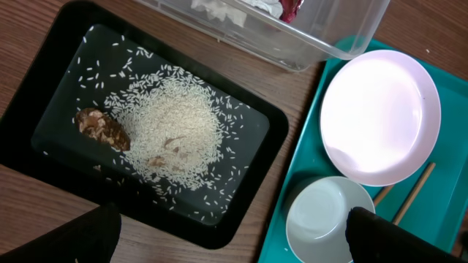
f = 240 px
[INFO] fingertip plane to the black tray @ (44, 102): 18.0 cm.
[INFO] left or right the black tray @ (44, 102): Left.
